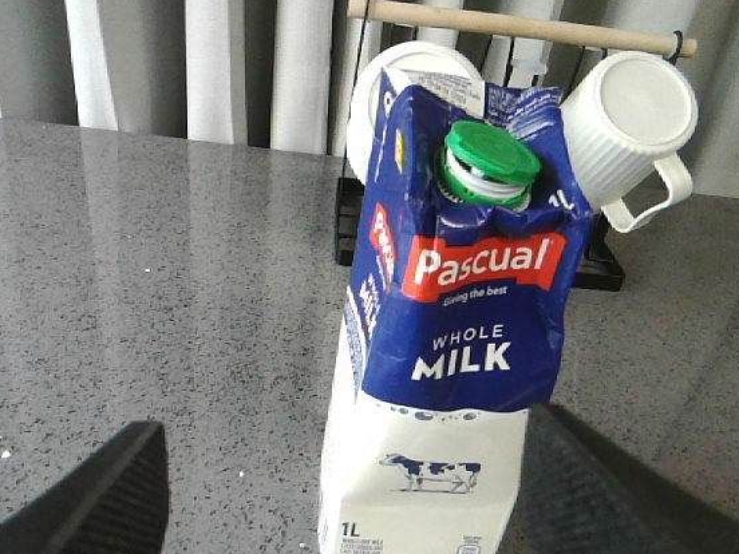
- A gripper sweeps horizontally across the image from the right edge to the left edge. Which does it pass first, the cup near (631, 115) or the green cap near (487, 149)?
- the cup
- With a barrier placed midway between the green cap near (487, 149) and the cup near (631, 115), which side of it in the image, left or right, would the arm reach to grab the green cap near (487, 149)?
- left
